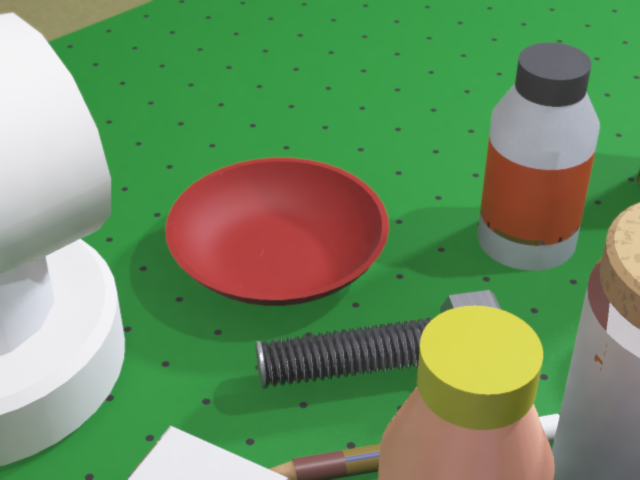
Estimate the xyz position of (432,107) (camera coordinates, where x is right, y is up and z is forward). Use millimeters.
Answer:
(62, 73, 596)

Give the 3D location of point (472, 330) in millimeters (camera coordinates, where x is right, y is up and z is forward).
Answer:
(38, -23, 269)

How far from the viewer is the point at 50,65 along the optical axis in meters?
0.37

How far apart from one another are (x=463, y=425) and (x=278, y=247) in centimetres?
24.8

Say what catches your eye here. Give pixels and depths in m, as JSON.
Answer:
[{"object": "bottle", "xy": [539, 160], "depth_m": 0.454}]

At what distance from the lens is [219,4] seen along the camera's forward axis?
68.7cm

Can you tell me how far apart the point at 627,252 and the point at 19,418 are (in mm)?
225

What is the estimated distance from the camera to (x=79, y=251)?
45.1 centimetres

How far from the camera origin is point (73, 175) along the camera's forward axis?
14.69 inches

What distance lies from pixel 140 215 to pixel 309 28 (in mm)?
199

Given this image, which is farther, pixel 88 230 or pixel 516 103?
pixel 516 103

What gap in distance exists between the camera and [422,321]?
436mm

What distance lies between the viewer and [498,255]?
0.50m

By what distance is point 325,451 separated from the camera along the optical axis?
0.41 m

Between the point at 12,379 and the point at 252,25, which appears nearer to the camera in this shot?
the point at 12,379

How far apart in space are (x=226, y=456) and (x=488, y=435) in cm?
8.1

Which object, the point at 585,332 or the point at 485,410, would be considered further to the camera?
the point at 585,332

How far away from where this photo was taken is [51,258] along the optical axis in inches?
17.63
